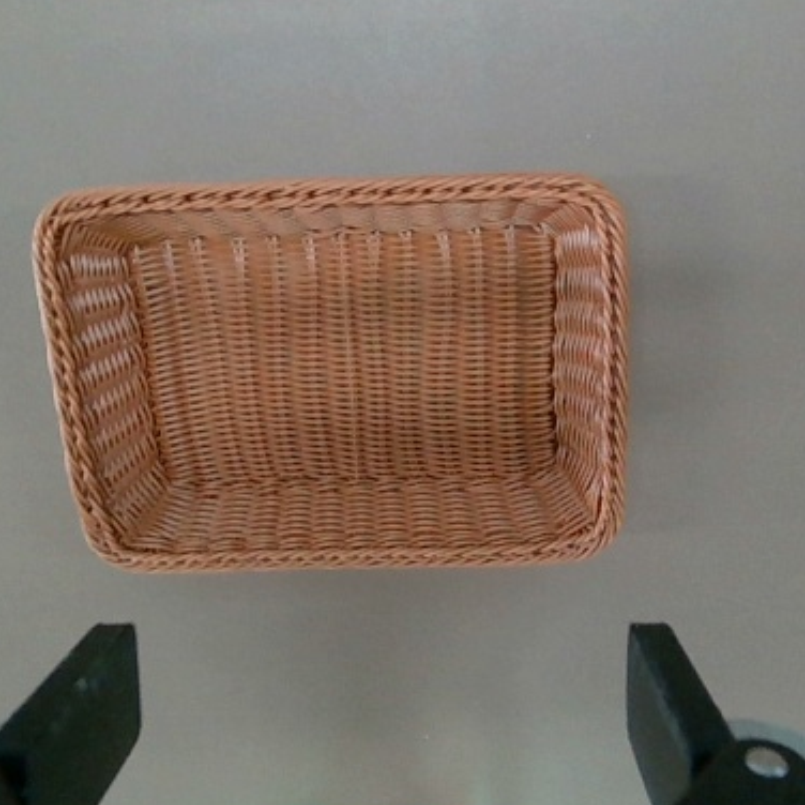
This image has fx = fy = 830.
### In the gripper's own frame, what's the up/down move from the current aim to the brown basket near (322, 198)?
Up by 4.3 inches.

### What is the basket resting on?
The basket is resting on a plain grey surface.

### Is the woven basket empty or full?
The woven basket is empty.

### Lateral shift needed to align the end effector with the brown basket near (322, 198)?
Left by 2.2 inches.

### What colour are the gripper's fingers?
Black

